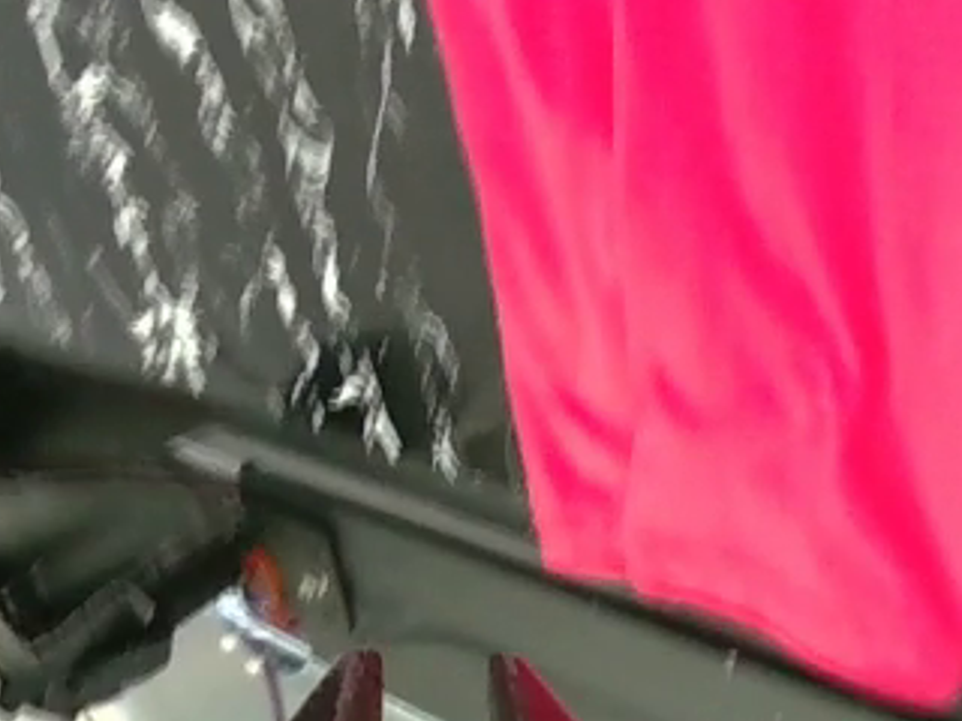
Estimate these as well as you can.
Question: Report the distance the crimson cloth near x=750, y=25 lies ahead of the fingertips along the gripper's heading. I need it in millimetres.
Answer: ~199 mm

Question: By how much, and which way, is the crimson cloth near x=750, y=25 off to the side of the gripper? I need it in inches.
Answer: 3.1 in right

